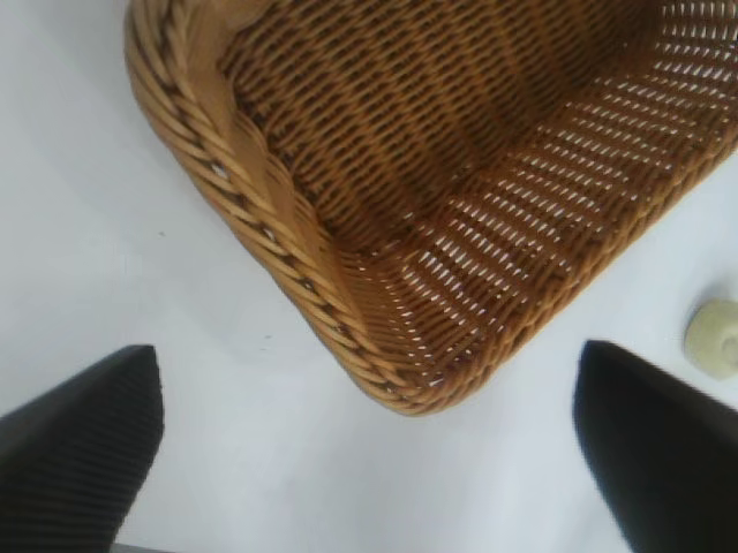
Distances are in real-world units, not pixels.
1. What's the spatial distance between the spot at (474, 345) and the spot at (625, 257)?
21.6cm
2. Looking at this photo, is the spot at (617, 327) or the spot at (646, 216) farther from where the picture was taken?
The spot at (617, 327)
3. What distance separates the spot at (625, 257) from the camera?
42.1cm
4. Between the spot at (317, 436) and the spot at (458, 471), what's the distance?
12.3cm
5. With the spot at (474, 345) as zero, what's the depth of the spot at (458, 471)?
15.5cm
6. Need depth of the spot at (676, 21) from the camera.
33.3cm
